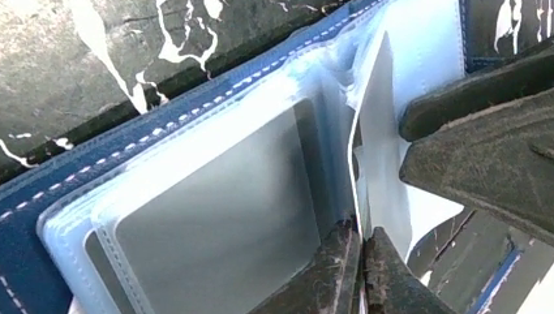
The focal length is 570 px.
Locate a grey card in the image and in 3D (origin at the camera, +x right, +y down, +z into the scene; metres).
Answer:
(205,228), at (-0.016, 0.017, 0.136)

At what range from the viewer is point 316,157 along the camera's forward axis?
15.7 centimetres

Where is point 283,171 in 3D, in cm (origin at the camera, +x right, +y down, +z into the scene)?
(0.2, 0.4, 15.1)

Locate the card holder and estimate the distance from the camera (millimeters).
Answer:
[22, 228], 107 millimeters

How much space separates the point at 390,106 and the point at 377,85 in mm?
12

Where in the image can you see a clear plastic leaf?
(372, 98)

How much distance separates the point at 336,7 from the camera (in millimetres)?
150

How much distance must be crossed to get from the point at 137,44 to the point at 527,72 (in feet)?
0.358

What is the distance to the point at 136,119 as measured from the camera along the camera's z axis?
0.119m

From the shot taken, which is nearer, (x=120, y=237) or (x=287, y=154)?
(x=120, y=237)

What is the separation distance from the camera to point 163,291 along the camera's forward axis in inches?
5.17

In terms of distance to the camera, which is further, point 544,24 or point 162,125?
point 544,24

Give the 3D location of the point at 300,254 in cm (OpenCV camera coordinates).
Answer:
(0.7, 2.9, 16.7)

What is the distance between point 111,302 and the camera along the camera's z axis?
119 millimetres

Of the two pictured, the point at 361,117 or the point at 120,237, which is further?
the point at 361,117

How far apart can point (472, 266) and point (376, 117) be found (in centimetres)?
14.8

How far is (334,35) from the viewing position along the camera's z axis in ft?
0.483

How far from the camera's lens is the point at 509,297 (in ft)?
1.042

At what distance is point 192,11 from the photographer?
4.76 inches

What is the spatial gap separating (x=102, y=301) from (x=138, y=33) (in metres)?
0.053
